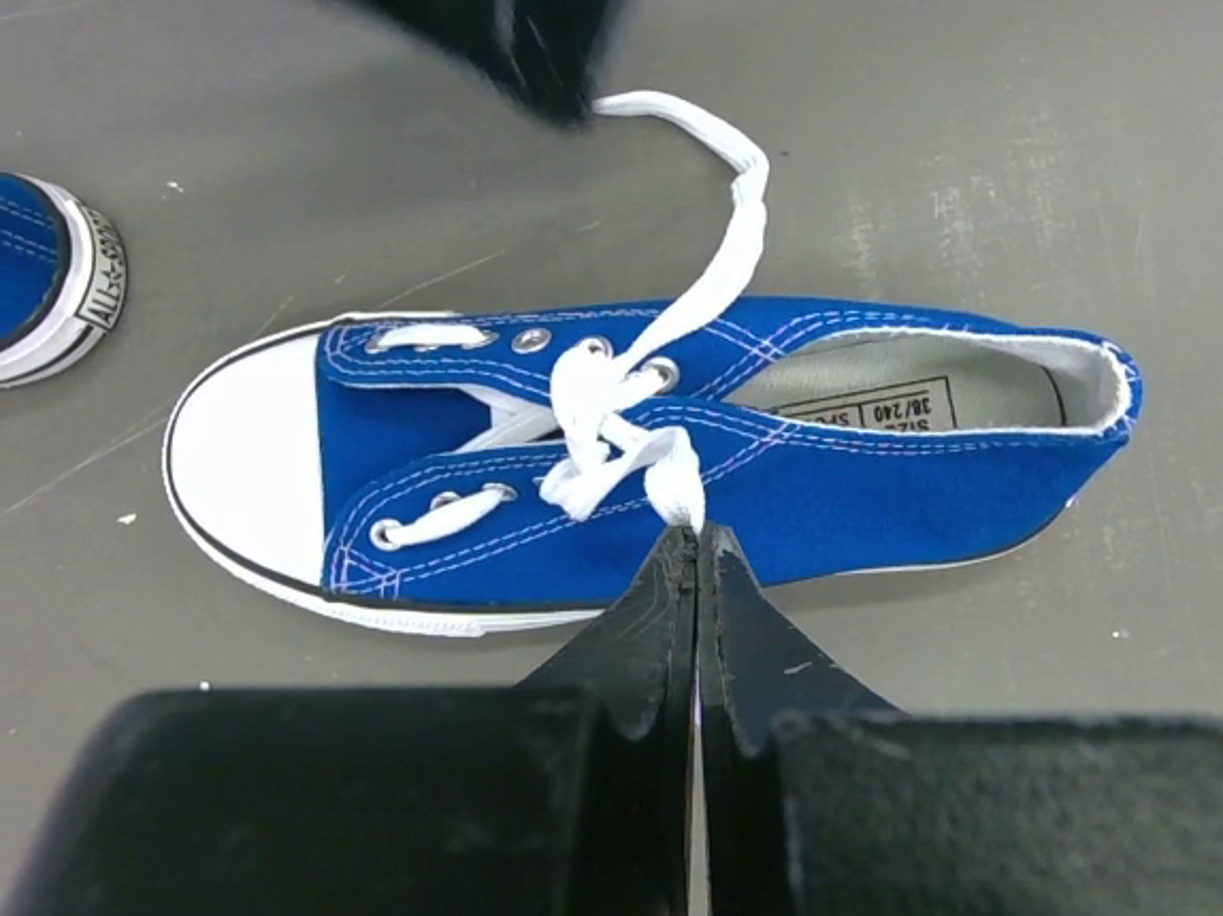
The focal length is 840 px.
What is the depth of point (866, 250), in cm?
25.0
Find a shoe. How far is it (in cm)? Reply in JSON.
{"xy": [64, 269], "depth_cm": 25.5}
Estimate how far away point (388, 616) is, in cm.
22.9
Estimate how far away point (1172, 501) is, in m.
0.233
